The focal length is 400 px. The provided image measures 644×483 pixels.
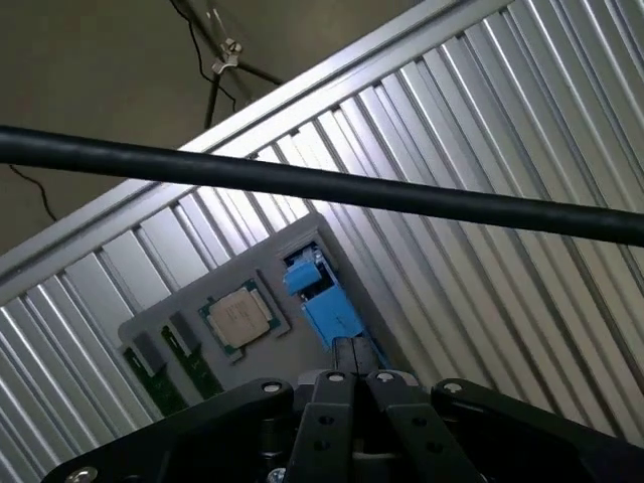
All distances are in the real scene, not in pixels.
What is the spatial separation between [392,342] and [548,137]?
0.736 ft

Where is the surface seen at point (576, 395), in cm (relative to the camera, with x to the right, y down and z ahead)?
(23.3, 13.8, 35.9)

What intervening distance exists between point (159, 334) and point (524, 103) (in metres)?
0.365

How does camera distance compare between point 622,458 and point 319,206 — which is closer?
point 622,458

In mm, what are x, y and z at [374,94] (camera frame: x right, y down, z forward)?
(45, -129, 335)

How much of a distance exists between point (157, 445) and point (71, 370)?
0.340 m

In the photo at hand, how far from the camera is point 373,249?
34.4cm

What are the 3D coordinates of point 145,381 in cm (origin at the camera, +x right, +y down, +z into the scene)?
(-14.5, 11.2, 32.4)

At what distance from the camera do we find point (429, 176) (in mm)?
342

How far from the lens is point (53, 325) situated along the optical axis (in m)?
0.349

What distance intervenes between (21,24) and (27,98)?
0.698 ft

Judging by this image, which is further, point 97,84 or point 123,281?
point 97,84

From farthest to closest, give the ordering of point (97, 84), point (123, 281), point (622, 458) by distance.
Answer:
point (97, 84) → point (123, 281) → point (622, 458)

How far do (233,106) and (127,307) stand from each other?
31.10 inches

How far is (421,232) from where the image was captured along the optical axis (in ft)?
1.128

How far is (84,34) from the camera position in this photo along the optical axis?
116.0 centimetres

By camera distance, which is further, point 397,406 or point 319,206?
point 319,206

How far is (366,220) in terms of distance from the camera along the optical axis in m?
0.343

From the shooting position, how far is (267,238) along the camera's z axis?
340mm

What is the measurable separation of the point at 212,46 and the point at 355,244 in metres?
0.612

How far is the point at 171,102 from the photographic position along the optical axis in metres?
1.165

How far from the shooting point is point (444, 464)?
2.80 inches

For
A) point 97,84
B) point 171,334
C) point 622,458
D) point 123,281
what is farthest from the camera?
point 97,84
